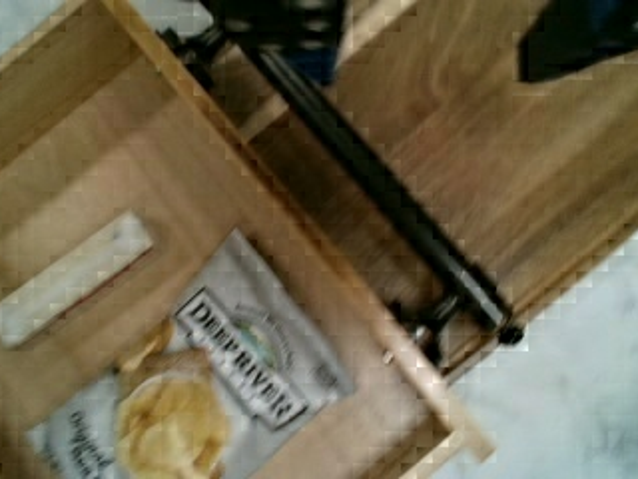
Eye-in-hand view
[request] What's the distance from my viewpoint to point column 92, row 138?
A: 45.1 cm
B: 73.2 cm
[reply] A
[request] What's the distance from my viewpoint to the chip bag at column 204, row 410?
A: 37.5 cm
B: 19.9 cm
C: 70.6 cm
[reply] A
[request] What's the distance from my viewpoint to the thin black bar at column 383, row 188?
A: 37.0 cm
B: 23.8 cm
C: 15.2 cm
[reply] A
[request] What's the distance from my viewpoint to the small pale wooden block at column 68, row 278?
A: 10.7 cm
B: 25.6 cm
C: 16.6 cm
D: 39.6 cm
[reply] D
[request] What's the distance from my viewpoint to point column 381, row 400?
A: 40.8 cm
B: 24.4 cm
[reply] A
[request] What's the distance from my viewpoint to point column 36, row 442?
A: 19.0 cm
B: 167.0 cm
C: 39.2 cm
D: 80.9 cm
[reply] C
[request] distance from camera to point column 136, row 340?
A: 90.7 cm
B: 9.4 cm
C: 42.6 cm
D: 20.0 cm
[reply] C
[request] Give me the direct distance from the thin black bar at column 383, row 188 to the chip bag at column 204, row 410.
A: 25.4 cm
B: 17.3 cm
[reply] B
